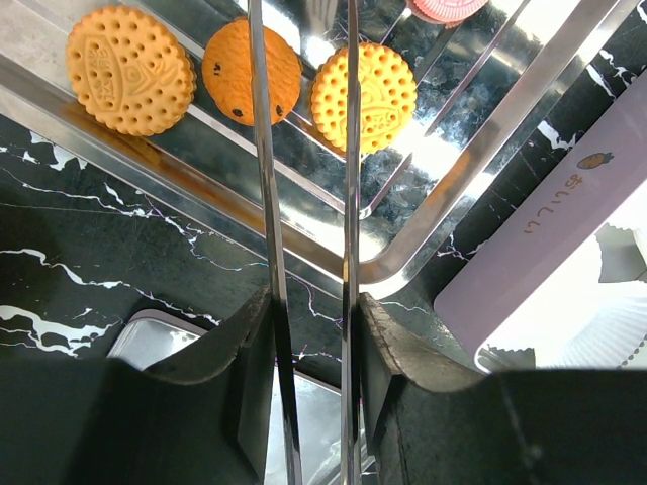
Prompt: What's the z-distance of point (394, 69) from the camera, in centimeters?
Response: Around 17.5 centimeters.

Prompt: From the camera's point of view, is point (101, 77) or point (261, 322) farther away?
Response: Point (101, 77).

Prompt: How far is point (261, 322) from point (124, 52), in centimeters?
Response: Around 12.6 centimeters.

